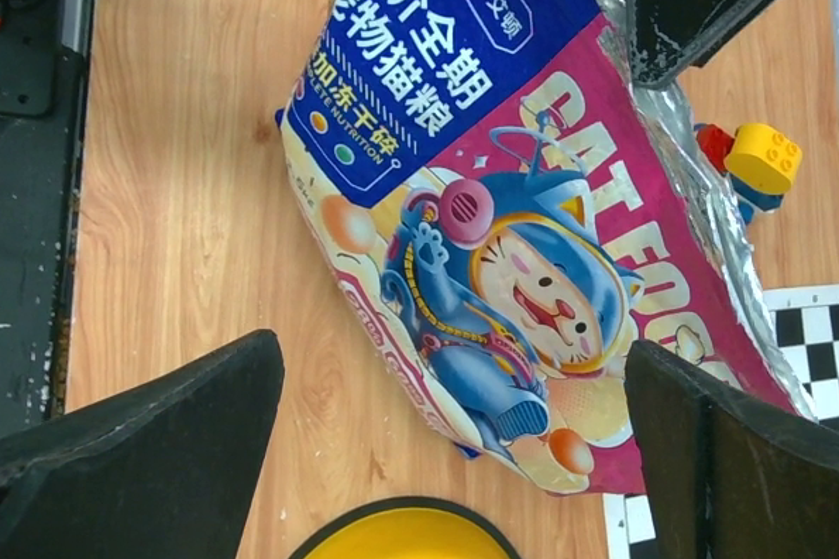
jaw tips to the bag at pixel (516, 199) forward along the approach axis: 109 mm
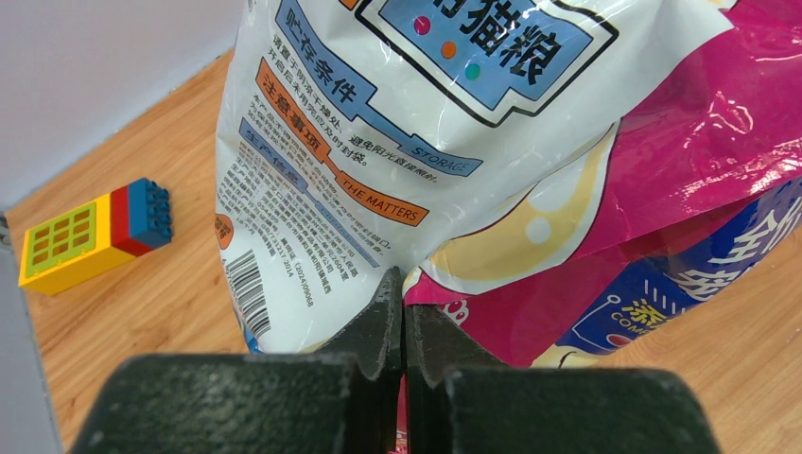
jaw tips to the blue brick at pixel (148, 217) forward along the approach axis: 171 mm
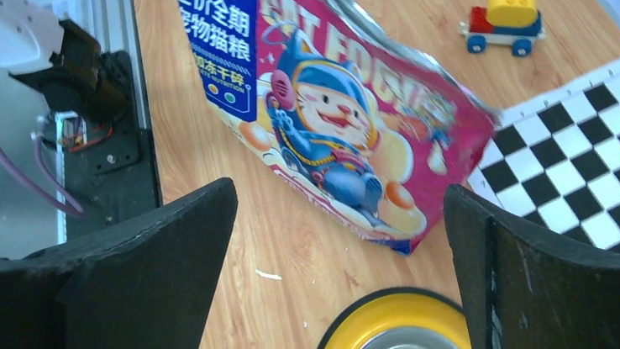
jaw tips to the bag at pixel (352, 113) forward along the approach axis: 106 mm
